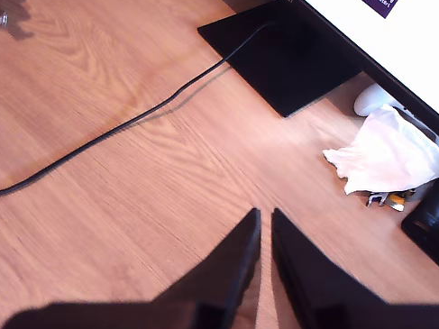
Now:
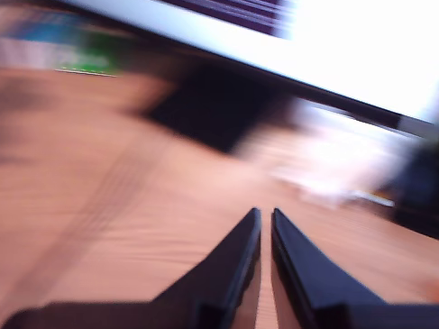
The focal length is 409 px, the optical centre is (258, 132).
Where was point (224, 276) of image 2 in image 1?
on the gripper
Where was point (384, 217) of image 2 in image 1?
[397, 223]
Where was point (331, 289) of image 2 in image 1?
on the gripper
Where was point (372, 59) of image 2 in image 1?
out of view
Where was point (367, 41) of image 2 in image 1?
out of view
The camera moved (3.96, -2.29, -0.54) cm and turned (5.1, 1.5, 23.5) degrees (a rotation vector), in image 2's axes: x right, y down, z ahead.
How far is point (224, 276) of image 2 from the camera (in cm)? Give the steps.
In image 1: it moves with the camera, so can't triangulate
Depth ≈ 8.8 cm
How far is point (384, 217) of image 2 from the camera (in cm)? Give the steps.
In image 1: (397, 223)
Lens distortion: small
Corrected for the turn = (397, 223) rotated by (-5.1, -1.5, -23.5) degrees = (420, 198)
Disparity in x = 420 - 384 = 36 px
Pixels from centre = 420 - 258 = 162 px
Depth = (focal length · move right - pixels from centre · move ahead) / disparity = (409 · 3.96 - 162 · (-0.54)) / 36 = (1619.64 - (-87.48)) / 36 = 1707.12 / 36 = 47.4 cm
